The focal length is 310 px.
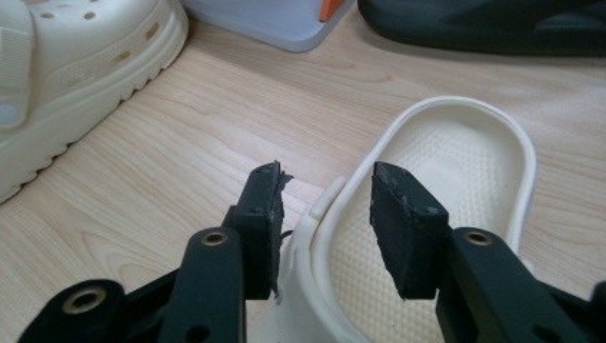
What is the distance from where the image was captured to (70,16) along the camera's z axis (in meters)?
0.235

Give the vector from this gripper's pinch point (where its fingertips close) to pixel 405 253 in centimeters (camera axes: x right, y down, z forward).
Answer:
(1.6, 1.4, -3.6)

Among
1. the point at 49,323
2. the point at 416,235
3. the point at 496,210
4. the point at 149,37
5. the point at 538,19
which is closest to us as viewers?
the point at 49,323

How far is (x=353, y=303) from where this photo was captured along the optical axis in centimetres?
16.7

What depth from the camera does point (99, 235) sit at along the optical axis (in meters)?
0.224

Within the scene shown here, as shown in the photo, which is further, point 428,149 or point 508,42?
point 508,42

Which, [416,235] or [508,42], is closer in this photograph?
[416,235]

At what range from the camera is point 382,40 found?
0.883ft

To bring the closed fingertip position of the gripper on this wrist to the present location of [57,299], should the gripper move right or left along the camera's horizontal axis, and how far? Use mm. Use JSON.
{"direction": "left", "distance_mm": 52}

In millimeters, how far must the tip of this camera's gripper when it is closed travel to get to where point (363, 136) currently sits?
125

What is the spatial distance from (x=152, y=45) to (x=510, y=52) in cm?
29.6

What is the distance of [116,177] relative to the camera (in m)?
0.246

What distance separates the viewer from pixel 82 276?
212mm

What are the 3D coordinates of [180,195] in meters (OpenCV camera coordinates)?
(-0.090, 0.018, 0.229)

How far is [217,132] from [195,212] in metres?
0.068

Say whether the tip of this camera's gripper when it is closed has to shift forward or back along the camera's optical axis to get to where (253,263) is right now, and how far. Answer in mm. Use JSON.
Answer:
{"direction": "back", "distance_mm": 37}

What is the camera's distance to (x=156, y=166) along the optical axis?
245mm

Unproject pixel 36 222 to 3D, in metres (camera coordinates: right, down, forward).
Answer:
(-0.206, 0.040, 0.239)

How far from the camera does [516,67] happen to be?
0.768 feet

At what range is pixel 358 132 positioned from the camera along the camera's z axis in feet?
0.755

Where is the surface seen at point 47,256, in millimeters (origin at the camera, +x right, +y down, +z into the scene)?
(-184, 62, 223)

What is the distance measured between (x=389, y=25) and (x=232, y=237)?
0.243 meters

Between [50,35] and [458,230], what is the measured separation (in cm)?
28.9

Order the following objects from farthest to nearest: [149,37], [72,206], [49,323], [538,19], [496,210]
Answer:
1. [149,37]
2. [72,206]
3. [538,19]
4. [496,210]
5. [49,323]

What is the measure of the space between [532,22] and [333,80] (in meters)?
0.145

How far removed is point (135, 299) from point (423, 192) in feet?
0.231

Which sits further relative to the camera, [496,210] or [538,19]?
[538,19]
